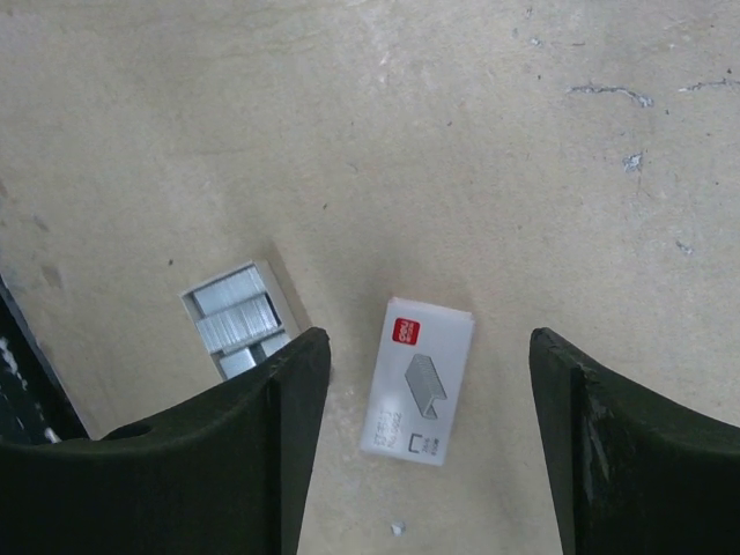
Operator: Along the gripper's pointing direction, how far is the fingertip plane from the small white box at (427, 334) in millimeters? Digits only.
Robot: 12
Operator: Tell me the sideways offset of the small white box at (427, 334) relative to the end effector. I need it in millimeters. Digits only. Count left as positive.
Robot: 1
